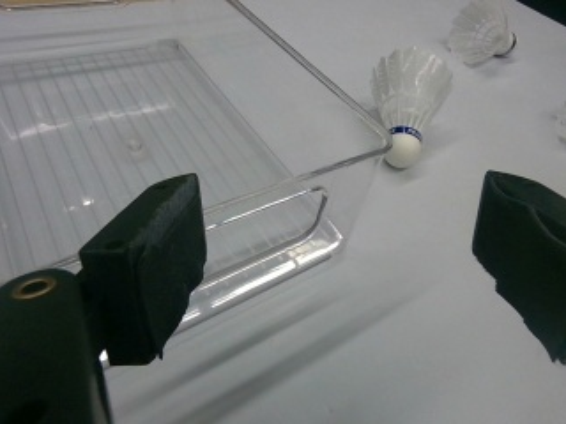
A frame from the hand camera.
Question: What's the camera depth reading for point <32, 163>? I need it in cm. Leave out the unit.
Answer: 23.4

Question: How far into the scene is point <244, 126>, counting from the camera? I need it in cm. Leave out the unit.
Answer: 28.0

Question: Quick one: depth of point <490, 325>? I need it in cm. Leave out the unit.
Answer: 19.4

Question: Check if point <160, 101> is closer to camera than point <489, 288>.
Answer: no

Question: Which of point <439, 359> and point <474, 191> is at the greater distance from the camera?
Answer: point <474, 191>

